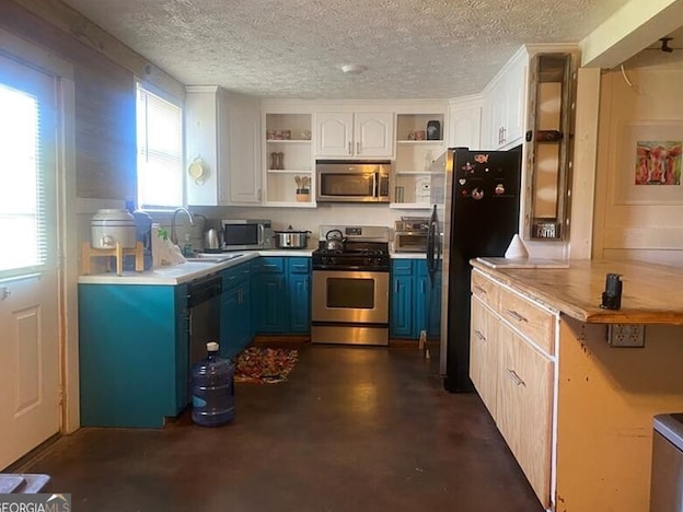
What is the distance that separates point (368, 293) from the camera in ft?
15.5

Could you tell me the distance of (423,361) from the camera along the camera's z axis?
4305 millimetres

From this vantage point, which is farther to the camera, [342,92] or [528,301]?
[342,92]

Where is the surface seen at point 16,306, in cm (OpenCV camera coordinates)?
(-153, 24, 241)

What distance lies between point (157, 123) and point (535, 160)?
282 centimetres

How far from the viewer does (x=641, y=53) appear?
331cm

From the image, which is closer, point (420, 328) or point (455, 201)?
point (455, 201)

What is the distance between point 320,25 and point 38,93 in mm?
1527

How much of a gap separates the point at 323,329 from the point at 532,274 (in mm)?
2593

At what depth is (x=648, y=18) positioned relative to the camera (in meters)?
2.44

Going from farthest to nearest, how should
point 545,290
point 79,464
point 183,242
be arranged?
point 183,242
point 79,464
point 545,290

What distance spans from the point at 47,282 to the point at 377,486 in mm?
1932

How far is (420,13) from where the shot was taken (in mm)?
2762

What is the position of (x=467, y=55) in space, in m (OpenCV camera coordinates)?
(0.87, -1.38, 3.50)

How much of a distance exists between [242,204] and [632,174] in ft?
10.8

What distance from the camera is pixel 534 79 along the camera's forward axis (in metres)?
3.31

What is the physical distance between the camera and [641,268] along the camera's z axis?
2.67 m

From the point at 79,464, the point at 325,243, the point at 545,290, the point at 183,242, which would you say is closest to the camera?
the point at 545,290

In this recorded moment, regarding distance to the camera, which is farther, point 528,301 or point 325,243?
point 325,243

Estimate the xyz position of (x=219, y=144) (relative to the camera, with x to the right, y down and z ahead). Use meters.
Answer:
(-1.10, -1.00, 4.62)

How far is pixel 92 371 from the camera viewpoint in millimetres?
2886

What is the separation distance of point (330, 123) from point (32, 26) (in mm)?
2883

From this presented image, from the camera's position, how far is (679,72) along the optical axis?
333cm
